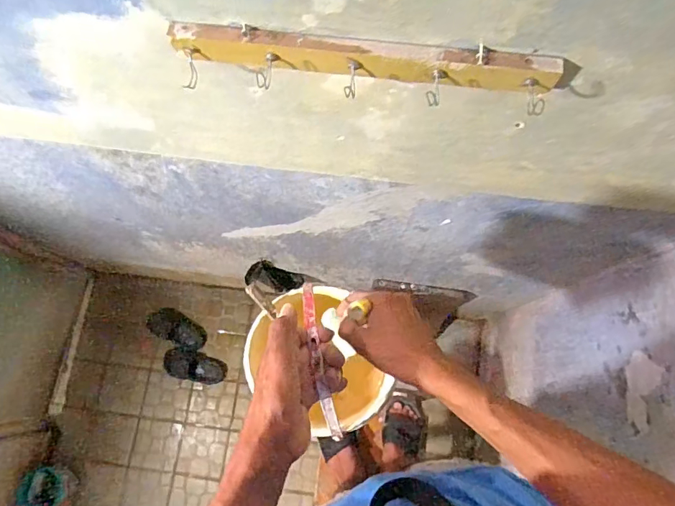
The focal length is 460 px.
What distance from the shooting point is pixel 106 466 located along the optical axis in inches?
78.80

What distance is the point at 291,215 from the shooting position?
39.93 inches

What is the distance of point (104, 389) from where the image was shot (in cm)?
206.6

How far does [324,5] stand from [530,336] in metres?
1.370

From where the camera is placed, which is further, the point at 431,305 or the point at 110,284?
the point at 110,284

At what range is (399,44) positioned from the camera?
17.71 inches

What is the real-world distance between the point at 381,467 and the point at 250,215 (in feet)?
2.540

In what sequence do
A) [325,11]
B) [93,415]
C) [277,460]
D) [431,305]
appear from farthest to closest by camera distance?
1. [93,415]
2. [431,305]
3. [325,11]
4. [277,460]

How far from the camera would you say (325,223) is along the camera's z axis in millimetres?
1034

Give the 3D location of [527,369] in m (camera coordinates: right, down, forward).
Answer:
(0.633, 0.387, 1.541)

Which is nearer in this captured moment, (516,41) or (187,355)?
(516,41)

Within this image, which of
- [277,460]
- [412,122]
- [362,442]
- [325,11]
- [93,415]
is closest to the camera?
[277,460]

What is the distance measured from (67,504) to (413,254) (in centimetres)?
185.8

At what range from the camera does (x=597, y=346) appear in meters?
1.093

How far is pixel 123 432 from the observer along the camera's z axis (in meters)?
2.045

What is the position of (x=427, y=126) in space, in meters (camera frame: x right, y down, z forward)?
(0.117, -0.166, 0.603)

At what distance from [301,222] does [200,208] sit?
0.783ft

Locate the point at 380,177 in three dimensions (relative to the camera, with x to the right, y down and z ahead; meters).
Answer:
(0.073, -0.128, 0.778)

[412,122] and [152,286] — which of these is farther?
[152,286]

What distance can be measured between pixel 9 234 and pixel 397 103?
1679 mm

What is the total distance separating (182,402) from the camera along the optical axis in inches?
82.34

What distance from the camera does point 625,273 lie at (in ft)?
3.326

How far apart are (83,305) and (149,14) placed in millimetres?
1944
